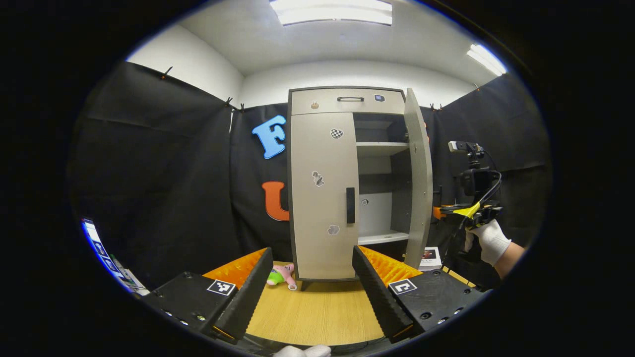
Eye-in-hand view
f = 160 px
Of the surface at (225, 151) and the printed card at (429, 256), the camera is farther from the surface at (225, 151).
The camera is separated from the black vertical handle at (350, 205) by 53.3 centimetres.
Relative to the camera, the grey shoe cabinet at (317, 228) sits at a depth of 55.8 centimetres.
